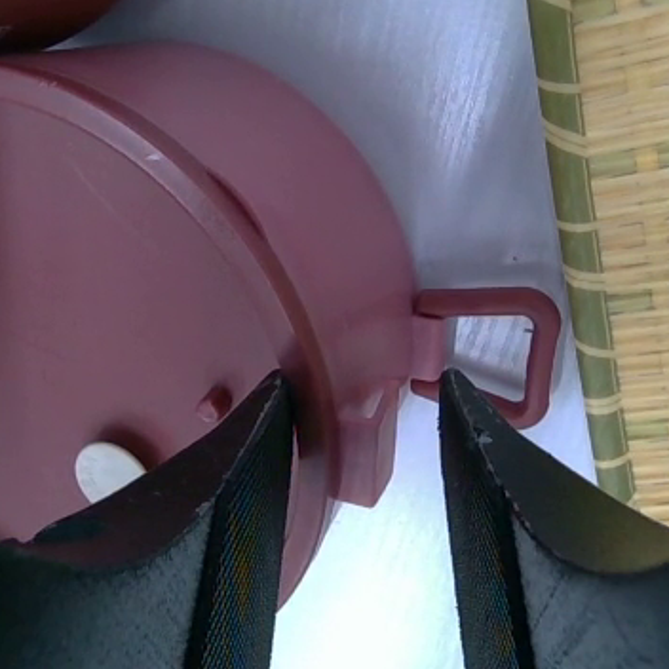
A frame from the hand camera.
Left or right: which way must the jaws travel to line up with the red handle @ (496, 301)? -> Right.
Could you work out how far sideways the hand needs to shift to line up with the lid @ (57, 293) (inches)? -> 2.8 inches left.
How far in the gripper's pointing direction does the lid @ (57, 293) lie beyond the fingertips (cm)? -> About 2.8 centimeters.
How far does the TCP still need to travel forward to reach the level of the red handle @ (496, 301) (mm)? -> About 36 millimeters.
